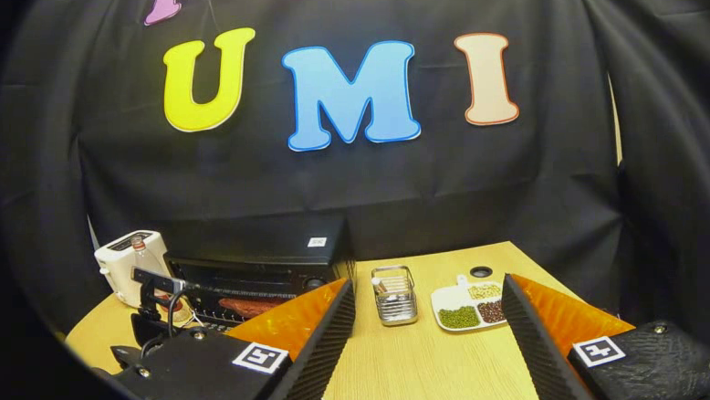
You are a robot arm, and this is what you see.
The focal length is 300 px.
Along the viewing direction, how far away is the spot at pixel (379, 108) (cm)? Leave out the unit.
68.3
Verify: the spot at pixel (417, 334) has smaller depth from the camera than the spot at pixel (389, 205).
Yes
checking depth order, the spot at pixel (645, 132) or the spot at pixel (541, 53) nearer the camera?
spot at pixel (645, 132)
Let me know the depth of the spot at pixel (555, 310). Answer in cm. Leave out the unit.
9.2
